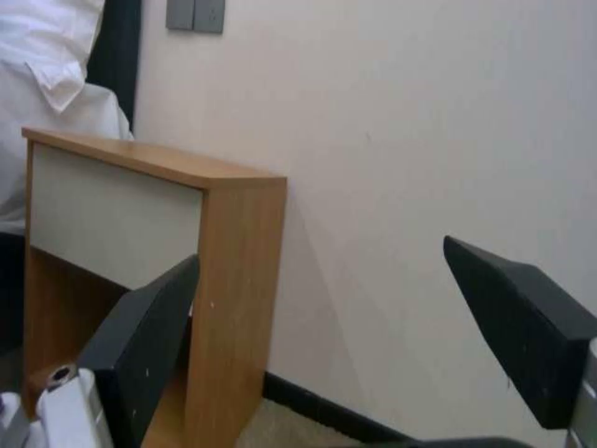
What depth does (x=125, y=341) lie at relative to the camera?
78 millimetres

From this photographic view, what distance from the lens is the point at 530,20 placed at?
0.557 metres

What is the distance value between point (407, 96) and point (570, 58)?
280mm

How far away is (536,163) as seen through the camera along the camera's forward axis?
1.884 ft

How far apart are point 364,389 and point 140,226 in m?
0.557

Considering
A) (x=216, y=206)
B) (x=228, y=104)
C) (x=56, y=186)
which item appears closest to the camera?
(x=216, y=206)

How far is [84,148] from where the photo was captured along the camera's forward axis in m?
0.473

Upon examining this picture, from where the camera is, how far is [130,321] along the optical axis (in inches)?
3.32

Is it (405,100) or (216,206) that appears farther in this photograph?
(405,100)

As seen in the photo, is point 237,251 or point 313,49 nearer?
point 237,251

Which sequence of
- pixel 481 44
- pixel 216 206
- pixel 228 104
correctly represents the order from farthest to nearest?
pixel 228 104
pixel 481 44
pixel 216 206

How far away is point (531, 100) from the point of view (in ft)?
1.861

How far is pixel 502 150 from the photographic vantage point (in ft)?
1.935

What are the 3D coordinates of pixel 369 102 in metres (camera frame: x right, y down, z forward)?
(0.153, -0.201, 0.660)

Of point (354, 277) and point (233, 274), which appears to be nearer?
point (233, 274)

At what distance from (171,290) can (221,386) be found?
51.2 centimetres

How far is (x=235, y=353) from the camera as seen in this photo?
59.4cm

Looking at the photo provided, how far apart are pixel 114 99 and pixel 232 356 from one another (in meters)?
0.607

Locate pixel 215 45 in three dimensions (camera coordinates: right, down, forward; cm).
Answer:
(-21.3, -34.2, 76.4)

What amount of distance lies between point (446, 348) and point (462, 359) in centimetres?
3.7

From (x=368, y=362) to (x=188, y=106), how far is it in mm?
670

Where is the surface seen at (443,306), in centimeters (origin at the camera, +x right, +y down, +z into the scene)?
(31.1, 13.1, 64.9)

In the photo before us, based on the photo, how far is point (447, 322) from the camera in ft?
2.131
